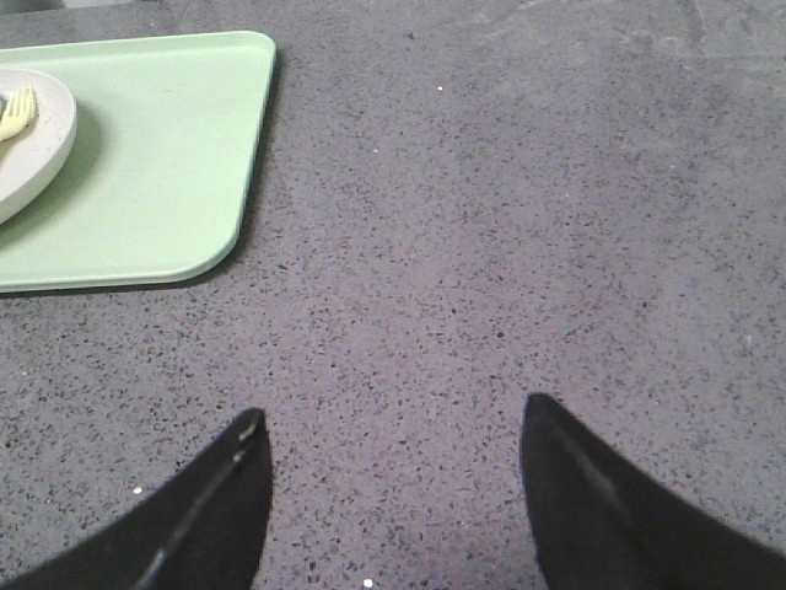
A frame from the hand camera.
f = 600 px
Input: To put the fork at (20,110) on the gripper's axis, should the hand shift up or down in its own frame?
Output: Up
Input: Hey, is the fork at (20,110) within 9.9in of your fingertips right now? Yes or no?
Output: No
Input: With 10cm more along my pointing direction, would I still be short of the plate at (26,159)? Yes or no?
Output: Yes
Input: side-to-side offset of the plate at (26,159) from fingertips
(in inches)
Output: 9.8in to the left
